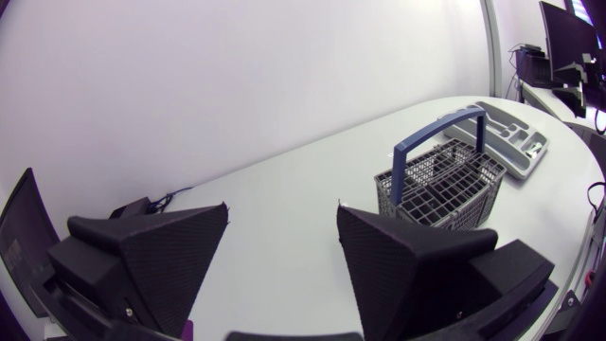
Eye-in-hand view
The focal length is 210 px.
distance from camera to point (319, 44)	26.9 inches.
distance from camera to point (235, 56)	25.3 inches.
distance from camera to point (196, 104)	26.6 inches.
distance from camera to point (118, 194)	28.6 inches.
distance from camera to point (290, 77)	28.0 inches.
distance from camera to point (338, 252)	14.6 inches.
